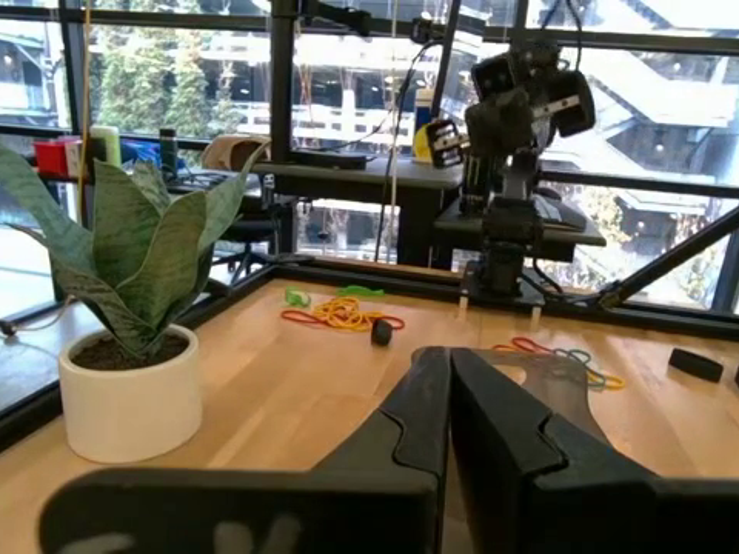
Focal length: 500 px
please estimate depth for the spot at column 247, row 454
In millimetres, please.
About 384 mm.

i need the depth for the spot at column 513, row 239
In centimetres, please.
About 70.0 cm.

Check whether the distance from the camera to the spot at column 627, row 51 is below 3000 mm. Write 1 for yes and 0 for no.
1

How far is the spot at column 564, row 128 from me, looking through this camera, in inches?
About 21.7 in.

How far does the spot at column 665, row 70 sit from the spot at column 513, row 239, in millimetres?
About 1826 mm.

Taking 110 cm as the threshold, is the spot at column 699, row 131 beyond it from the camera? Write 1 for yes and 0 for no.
1

